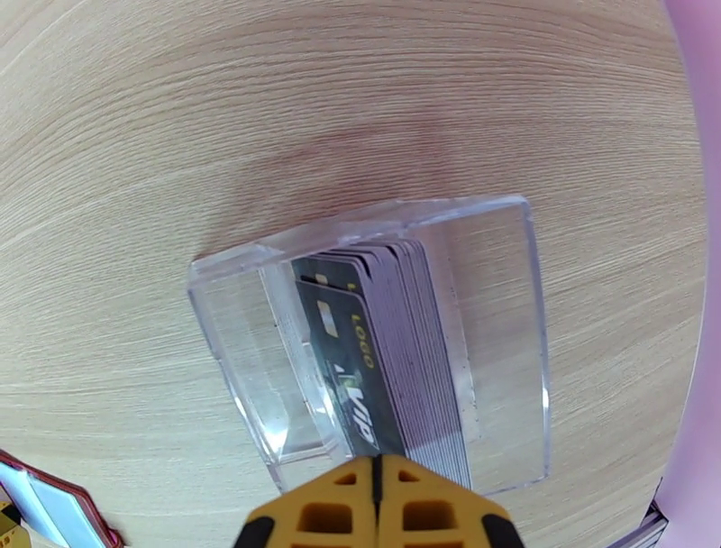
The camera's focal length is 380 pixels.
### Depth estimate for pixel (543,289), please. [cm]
about 16.9 centimetres

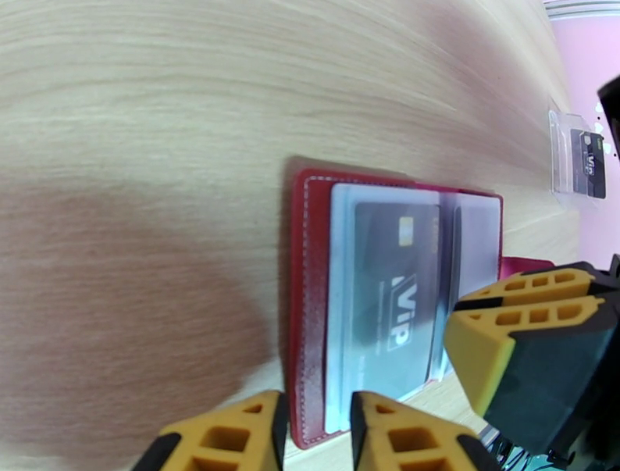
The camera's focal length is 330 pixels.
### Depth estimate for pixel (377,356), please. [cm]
about 11.8 centimetres

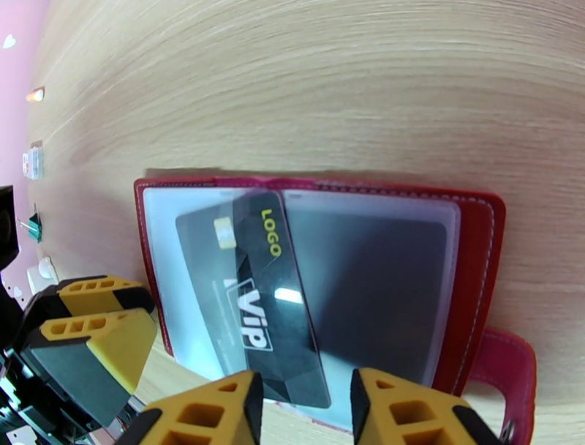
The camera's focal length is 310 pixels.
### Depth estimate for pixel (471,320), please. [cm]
about 7.6 centimetres

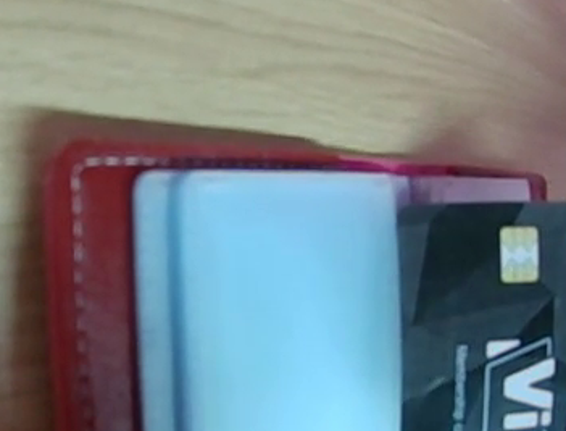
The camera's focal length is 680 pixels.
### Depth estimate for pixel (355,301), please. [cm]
about 11.9 centimetres

